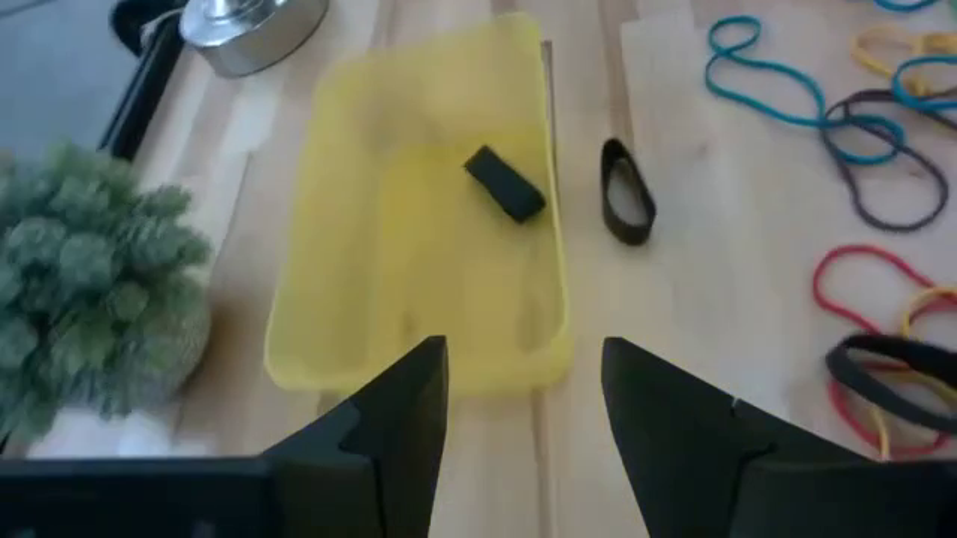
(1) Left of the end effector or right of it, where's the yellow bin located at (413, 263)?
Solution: The yellow bin located at (413, 263)? left.
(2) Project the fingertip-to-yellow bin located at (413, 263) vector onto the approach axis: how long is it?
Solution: Around 16.6 centimetres to go.
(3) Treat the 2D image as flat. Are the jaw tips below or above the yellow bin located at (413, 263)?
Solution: In the 2D image, the jaw tips are below the yellow bin located at (413, 263).
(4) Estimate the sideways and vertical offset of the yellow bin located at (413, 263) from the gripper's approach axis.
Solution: Move 5.0 centimetres to the left and 3.4 centimetres down.
